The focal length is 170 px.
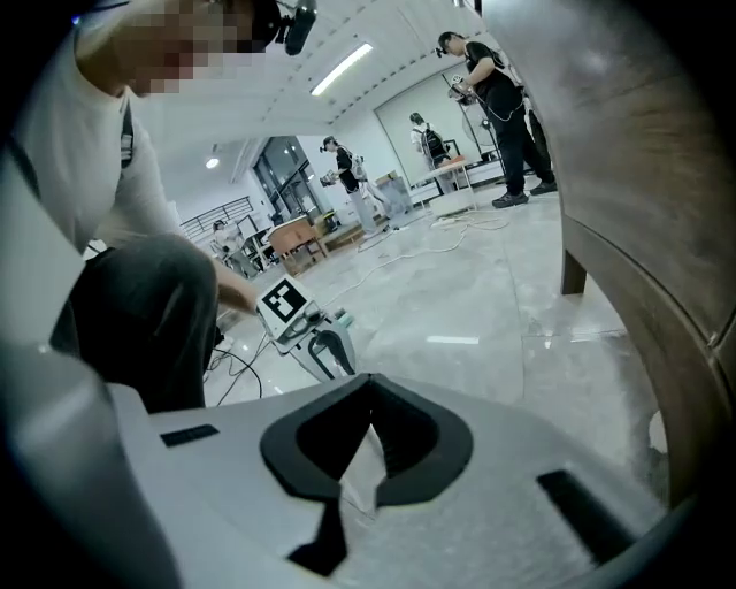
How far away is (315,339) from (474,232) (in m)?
1.05

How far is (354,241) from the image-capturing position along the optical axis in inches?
117.02

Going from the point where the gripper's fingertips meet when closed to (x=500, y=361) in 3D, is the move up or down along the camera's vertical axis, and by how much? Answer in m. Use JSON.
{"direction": "down", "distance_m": 0.100}

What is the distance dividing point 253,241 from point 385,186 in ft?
9.61

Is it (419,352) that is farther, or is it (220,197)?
(220,197)

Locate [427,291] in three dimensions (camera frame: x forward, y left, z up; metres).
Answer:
(0.640, -0.215, -0.015)

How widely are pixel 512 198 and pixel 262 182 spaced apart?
349.06 inches

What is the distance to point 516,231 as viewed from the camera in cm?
69.9

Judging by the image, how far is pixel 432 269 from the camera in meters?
0.77

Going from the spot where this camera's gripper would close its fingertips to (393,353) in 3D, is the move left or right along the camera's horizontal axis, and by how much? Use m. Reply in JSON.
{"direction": "right", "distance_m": 0.071}

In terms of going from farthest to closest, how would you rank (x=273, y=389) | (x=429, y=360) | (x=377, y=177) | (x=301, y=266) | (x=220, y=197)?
(x=220, y=197), (x=377, y=177), (x=301, y=266), (x=273, y=389), (x=429, y=360)

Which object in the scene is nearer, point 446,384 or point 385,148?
point 446,384

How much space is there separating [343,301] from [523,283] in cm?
77.8

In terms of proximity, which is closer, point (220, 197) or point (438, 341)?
point (438, 341)

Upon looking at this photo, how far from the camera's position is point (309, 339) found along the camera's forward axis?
276 mm

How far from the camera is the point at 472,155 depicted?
277.7 centimetres

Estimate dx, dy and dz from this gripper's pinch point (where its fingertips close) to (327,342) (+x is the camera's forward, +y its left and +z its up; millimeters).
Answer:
(211, 76, -51)

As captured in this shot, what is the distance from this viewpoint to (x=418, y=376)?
14.20 inches

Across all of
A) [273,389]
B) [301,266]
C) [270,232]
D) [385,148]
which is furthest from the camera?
[385,148]

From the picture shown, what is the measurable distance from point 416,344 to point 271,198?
863.7 cm

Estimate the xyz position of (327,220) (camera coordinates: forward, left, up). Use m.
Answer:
(5.081, 1.337, 2.082)

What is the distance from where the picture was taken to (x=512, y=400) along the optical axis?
220 mm

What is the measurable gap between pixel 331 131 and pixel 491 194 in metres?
4.22

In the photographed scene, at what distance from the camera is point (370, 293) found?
840mm

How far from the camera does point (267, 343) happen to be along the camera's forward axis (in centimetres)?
87.3

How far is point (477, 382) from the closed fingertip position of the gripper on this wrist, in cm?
31.1

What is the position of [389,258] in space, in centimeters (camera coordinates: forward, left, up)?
(120.8, -13.2, 20.8)
